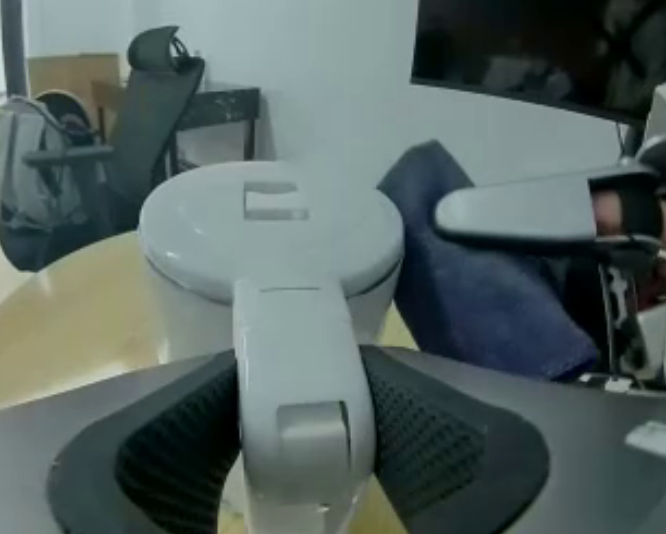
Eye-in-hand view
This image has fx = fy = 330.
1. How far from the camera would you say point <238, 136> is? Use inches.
Point <238, 136> appears at a camera distance of 58.7 in.
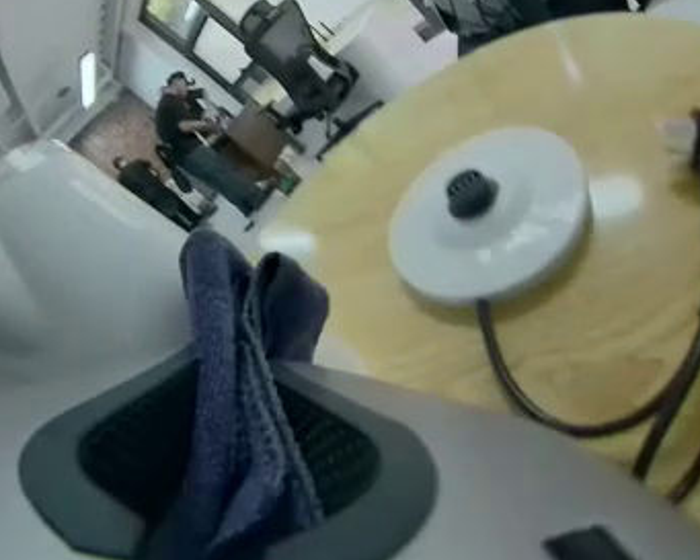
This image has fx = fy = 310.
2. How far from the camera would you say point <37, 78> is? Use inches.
Point <37, 78> appears at a camera distance of 65.8 in.
